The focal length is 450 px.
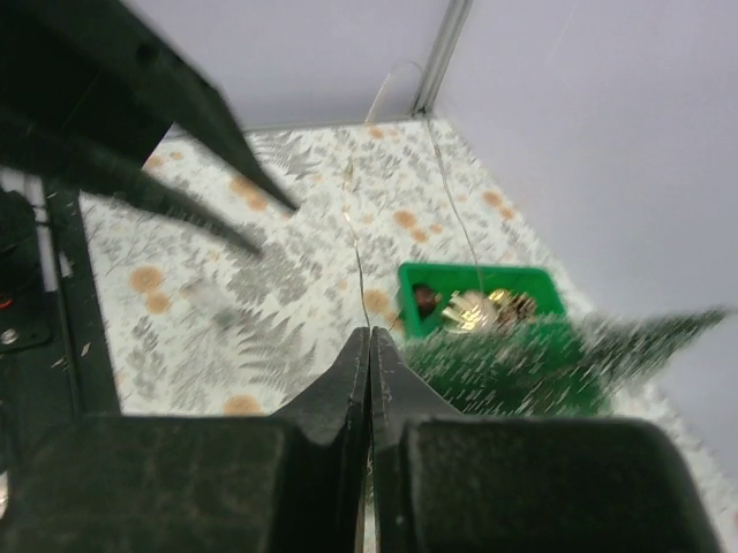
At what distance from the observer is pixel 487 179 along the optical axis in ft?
2.906

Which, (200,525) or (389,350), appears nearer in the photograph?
(200,525)

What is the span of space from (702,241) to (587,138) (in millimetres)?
225

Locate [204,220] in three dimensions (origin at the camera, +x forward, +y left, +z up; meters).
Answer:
(0.186, 0.070, 0.025)

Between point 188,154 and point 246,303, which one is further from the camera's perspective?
point 188,154

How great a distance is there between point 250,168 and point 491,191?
0.748 m

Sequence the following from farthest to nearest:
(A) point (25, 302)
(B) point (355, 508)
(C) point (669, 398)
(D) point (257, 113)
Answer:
1. (D) point (257, 113)
2. (C) point (669, 398)
3. (A) point (25, 302)
4. (B) point (355, 508)

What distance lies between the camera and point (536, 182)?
803 millimetres

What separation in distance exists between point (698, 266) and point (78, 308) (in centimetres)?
79.3

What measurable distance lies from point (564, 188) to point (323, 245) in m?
0.415

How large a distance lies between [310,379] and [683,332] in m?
0.419

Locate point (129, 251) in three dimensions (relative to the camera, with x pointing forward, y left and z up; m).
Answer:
(0.591, 0.321, 0.039)

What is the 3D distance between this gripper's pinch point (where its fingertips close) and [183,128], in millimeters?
107

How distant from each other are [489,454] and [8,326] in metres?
0.615

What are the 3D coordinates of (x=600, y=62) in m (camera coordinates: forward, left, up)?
(0.649, -0.329, 0.318)

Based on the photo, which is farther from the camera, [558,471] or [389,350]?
[389,350]

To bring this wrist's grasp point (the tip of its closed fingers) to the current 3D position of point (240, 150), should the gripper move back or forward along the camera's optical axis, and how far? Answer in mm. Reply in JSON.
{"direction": "forward", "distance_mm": 31}

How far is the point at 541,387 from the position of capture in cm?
23.2

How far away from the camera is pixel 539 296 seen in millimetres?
686

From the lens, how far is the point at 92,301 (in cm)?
54.4

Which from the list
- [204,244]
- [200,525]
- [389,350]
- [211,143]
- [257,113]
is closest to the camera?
[200,525]

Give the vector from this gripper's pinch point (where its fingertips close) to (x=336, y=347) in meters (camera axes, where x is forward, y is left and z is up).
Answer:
(0.440, 0.047, -0.066)

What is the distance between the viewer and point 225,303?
58.3cm

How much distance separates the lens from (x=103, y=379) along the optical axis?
1.621 feet

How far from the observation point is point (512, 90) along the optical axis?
2.625ft

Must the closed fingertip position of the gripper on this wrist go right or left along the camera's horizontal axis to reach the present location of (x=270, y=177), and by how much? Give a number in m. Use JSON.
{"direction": "left", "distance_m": 0.042}

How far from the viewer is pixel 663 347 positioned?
21.7 cm
